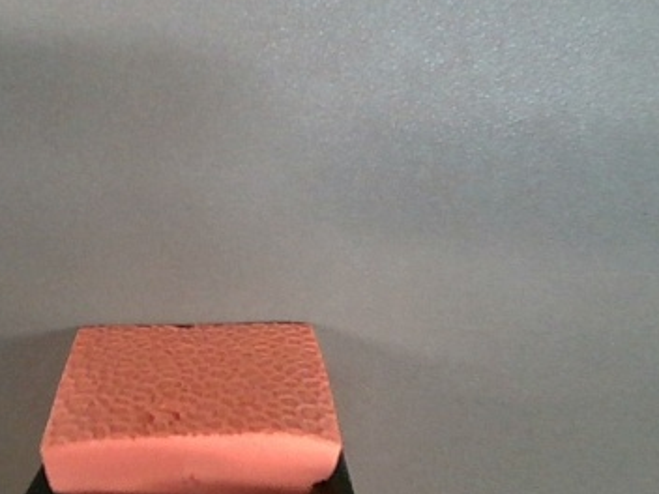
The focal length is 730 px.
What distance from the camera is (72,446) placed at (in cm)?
12.4

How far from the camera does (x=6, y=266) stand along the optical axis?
17.1 centimetres

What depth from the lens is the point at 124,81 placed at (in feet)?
0.55

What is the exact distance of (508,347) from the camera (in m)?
0.20

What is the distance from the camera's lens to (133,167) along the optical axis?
0.17 metres

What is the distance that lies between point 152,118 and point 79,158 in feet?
0.07

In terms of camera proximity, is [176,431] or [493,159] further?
[493,159]

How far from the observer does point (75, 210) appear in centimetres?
17.2

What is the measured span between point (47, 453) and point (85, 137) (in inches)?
3.03

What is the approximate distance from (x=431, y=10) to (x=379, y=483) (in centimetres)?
12.7

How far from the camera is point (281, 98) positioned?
0.17 metres

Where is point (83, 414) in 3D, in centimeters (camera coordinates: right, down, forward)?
(-4.6, 3.1, 13.3)

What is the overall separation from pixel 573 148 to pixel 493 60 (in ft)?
0.10

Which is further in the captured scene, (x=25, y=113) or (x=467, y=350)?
(x=467, y=350)

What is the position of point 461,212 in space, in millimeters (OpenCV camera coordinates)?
(33, -9, 191)

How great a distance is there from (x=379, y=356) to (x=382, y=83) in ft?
0.23

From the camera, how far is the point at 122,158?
6.73 inches

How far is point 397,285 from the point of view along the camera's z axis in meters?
0.19

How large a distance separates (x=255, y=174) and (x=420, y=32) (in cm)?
5.3

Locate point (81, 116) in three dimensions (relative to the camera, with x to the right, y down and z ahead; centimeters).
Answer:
(-5.9, -3.1, 16.7)

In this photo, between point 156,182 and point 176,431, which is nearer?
point 176,431

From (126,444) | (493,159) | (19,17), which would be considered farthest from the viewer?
(493,159)

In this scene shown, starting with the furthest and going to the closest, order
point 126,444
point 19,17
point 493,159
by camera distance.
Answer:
point 493,159, point 19,17, point 126,444
